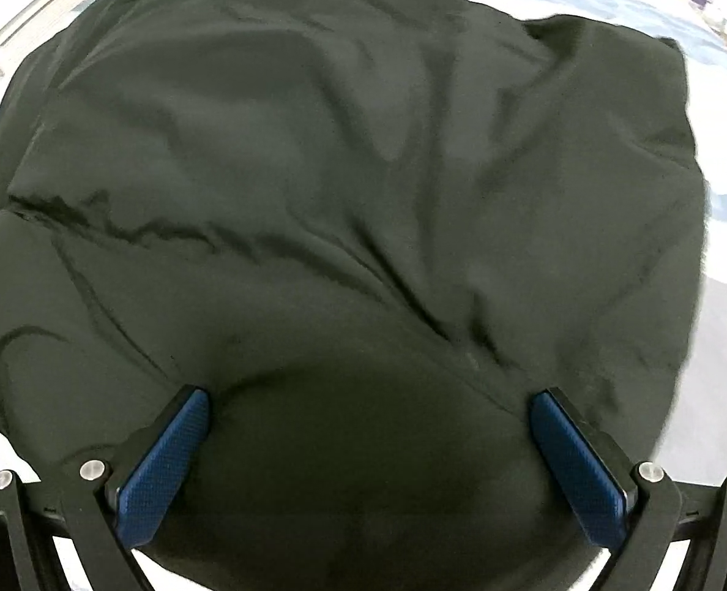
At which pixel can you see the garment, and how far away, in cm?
<365, 138>, 12.0 cm
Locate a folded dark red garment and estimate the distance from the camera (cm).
I don't see a folded dark red garment.
